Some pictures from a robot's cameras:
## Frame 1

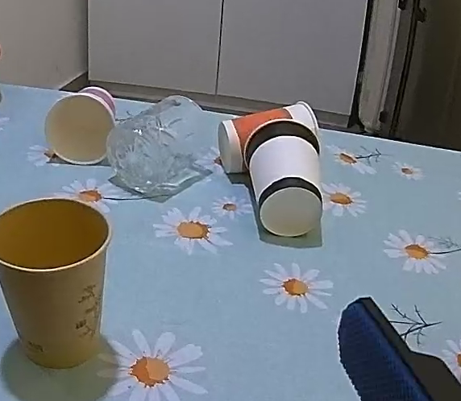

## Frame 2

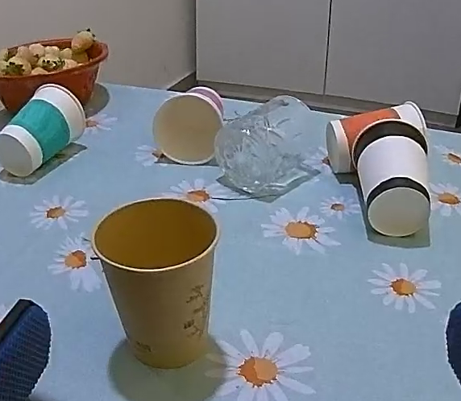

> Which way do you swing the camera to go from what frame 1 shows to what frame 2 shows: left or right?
left
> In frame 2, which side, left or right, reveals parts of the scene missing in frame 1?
left
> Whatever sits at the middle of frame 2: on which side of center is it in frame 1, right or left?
left
